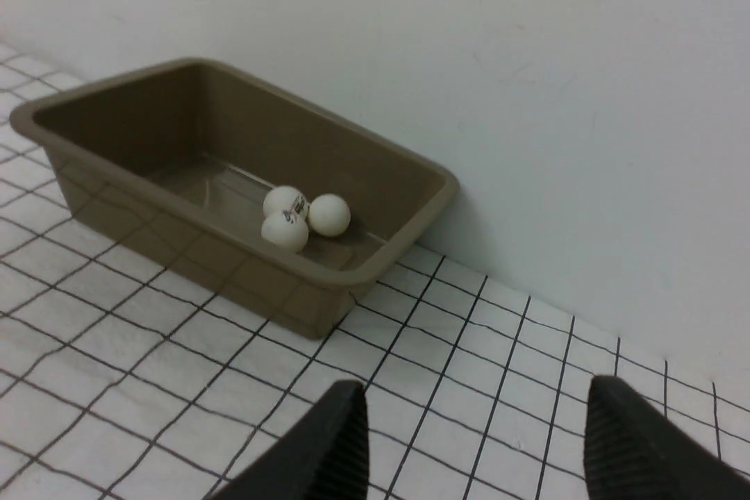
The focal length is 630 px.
From the camera, how far is the ball seen at (328, 209), in inches? A rough figure will do. 22
Before the grasp: does the ball seen at (328, 209) fit within a 1 inch grip aperture? No
